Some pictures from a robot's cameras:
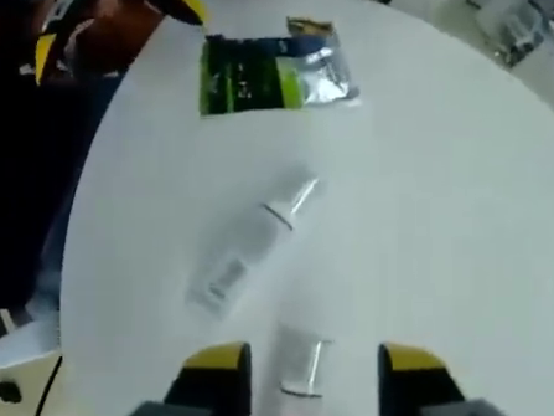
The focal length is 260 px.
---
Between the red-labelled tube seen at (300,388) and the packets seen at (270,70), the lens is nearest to the red-labelled tube.
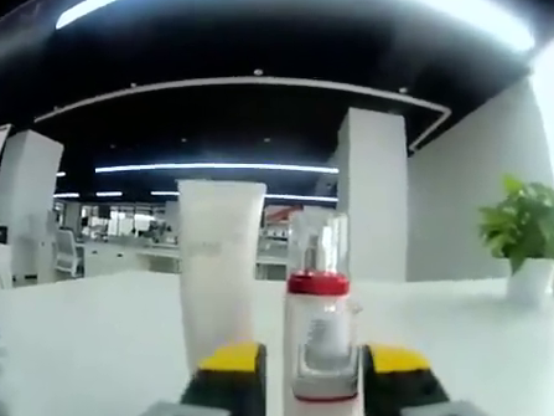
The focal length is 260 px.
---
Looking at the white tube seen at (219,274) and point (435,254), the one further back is point (435,254).
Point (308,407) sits 0.09 meters from the camera.
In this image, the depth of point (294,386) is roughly 0.09 meters.
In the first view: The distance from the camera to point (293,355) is 0.17 meters.
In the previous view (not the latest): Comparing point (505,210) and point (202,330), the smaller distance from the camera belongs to point (202,330).
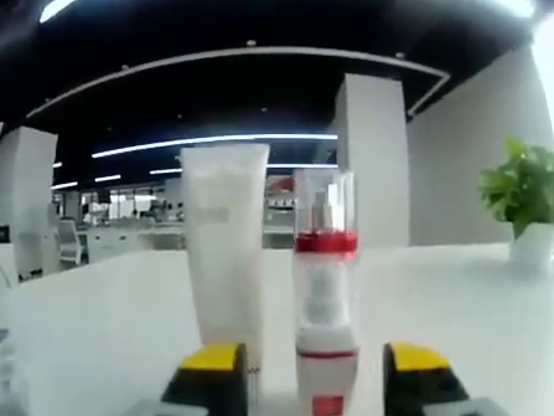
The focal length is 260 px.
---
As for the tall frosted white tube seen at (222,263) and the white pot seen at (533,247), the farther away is the white pot.
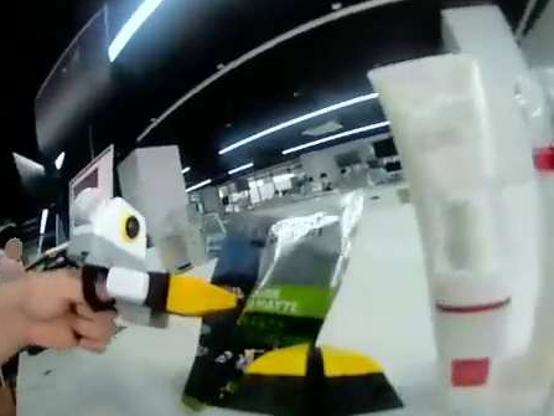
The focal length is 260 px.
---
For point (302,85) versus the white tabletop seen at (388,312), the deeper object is point (302,85).
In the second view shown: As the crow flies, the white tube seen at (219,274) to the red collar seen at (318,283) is 0.06 meters.
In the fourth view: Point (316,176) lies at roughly 5.29 meters from the camera.
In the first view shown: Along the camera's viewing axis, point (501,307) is 0.20 meters out.
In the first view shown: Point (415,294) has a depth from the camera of 0.19 meters.
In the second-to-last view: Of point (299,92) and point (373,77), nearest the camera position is point (373,77).
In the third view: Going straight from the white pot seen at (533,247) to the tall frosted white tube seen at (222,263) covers 0.72 meters.
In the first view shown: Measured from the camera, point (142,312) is 0.17 meters away.
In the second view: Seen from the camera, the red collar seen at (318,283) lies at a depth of 0.14 meters.
